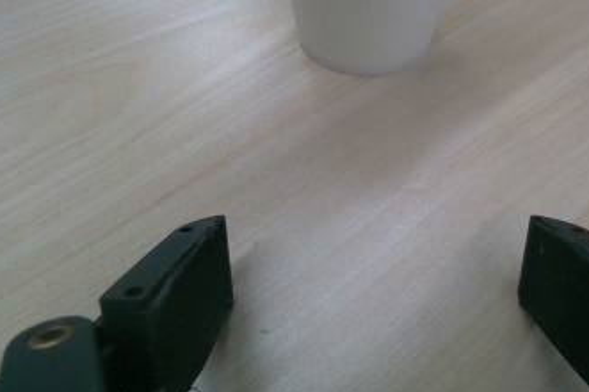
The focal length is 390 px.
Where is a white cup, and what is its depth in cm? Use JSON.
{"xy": [365, 38], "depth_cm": 13.3}
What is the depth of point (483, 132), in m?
0.13
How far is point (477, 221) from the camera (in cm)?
11.7
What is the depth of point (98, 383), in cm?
5.0
